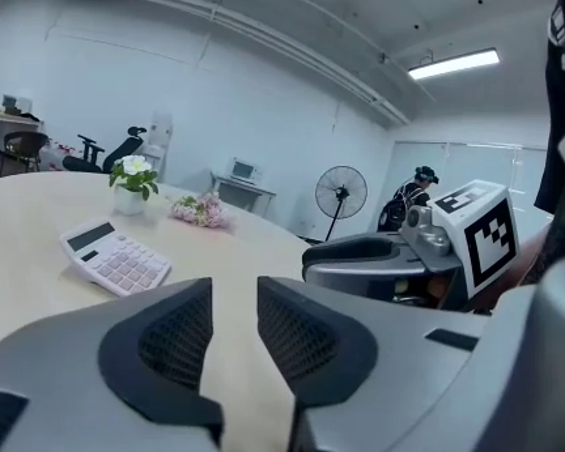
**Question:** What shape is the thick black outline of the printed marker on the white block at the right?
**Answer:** Square

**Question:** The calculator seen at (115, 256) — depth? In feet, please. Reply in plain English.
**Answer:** The calculator seen at (115, 256) sits about 0.8 ft away.

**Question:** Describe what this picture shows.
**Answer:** A robot-style gripper faces a pale table with a calculator and flowers on it, in a white room with a fan, a microwave and a person in the background.

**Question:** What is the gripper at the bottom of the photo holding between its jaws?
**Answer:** Nothing

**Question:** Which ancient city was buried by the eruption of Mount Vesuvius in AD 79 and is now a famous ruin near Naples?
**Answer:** The city was Pompeii.

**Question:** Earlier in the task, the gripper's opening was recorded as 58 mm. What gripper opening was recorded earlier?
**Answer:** 58 mm

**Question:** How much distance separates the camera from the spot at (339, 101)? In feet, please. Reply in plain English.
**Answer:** Roughly 10.8 ft from the viewpoint.

